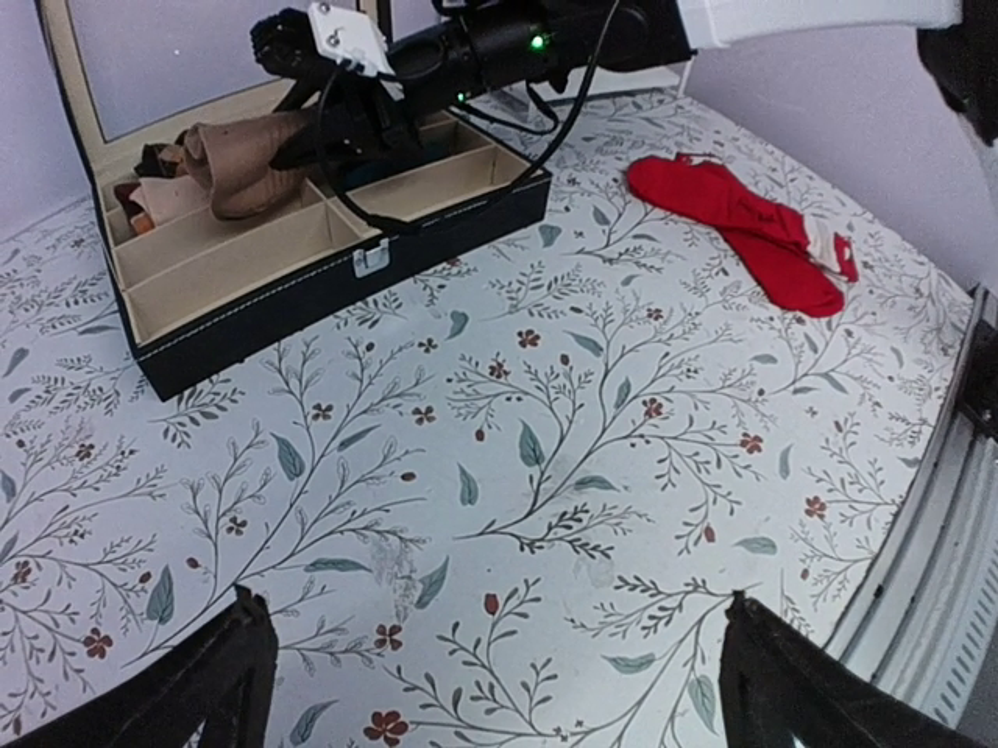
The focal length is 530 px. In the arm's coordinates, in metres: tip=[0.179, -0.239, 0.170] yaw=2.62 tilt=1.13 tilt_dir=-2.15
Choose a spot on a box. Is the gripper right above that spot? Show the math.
Box: at (209, 289)
Going straight down, the gripper lands at: (452, 690)
Offset right in the image: about -0.189 m
Offset up in the image: about 0.240 m
Image right, in the arm's axes = (cos(yaw), sin(yaw)) = (cos(2.62), sin(2.62)) = (-0.867, 0.498)
Image up, in the arm's axes = (-sin(yaw), cos(yaw)) = (-0.498, -0.867)
Move = offset right * image right + offset up * image up = -0.189 * (-0.867, 0.498) + 0.240 * (-0.498, -0.867) = (0.044, -0.302) m
New position = tip + move = (0.179, -0.239) + (0.044, -0.302) = (0.223, -0.541) m
Length of the move = sqrt(0.044^2 + (-0.302)^2) = 0.305 m
Lined up (within 0.02 m)? 0.305 >= 0.02, so no
